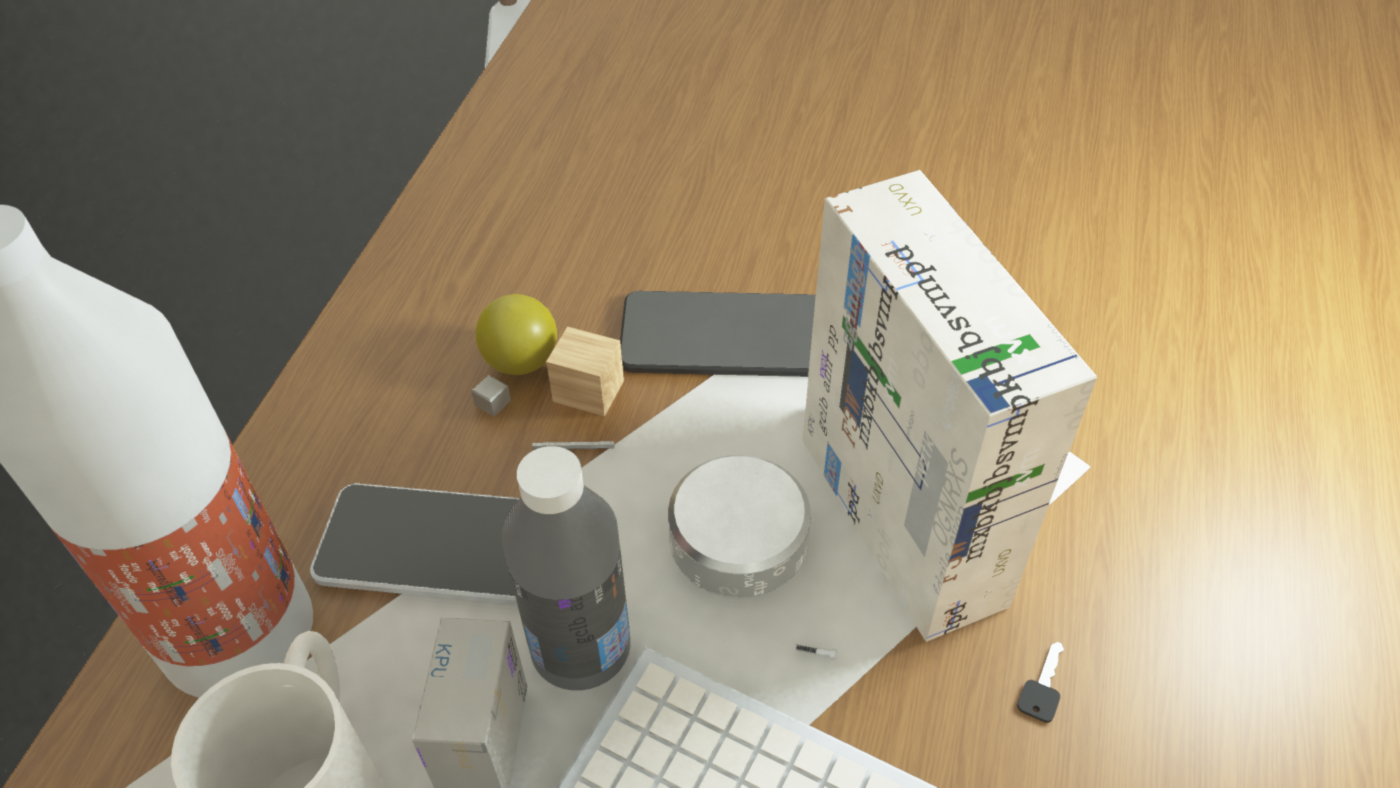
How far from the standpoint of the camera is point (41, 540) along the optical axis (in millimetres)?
1802

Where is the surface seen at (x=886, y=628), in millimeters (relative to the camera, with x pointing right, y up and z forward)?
(108, -136, 684)

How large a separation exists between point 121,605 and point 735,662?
32.3cm

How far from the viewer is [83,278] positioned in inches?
19.19

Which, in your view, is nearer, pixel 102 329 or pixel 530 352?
pixel 102 329

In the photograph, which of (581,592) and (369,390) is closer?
(581,592)

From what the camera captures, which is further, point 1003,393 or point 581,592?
point 581,592

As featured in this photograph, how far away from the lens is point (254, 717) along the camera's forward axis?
581mm

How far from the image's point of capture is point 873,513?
0.692 m

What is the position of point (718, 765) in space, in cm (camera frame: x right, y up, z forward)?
(1.0, -19.4, 61.5)

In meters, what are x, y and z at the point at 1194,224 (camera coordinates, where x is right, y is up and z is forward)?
(0.380, 0.130, 0.906)

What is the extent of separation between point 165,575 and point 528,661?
0.665 ft

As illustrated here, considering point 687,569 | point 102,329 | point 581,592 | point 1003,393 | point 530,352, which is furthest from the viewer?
point 530,352

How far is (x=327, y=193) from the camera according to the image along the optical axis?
231.8 centimetres

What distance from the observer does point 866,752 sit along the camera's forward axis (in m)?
0.637

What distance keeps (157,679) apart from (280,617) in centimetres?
9.0

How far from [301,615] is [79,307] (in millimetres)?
254

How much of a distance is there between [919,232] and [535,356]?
295mm

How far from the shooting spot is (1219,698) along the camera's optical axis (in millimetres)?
655

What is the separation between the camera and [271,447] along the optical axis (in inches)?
30.51

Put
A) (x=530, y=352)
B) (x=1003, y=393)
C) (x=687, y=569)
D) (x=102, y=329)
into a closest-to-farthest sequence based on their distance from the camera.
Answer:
(x=102, y=329), (x=1003, y=393), (x=687, y=569), (x=530, y=352)

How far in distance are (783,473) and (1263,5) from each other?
2.418 feet

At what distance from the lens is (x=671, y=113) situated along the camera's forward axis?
100.2cm
